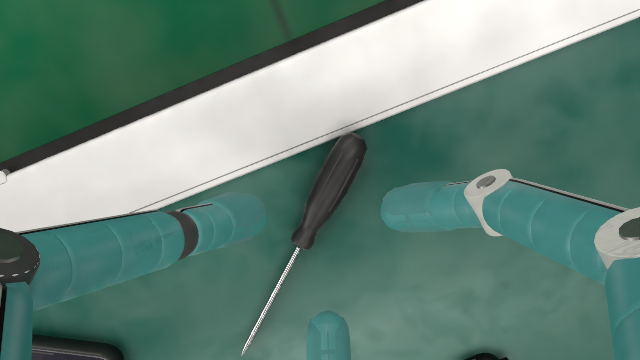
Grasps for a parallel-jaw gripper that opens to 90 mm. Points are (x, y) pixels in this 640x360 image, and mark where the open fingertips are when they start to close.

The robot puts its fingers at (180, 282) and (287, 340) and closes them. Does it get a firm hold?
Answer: No

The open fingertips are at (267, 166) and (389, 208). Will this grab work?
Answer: Yes

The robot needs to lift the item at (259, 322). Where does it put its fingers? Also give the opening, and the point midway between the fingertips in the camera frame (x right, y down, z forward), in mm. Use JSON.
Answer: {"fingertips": [[292, 178], [350, 214]], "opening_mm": 33, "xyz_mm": [1, 8, 245]}

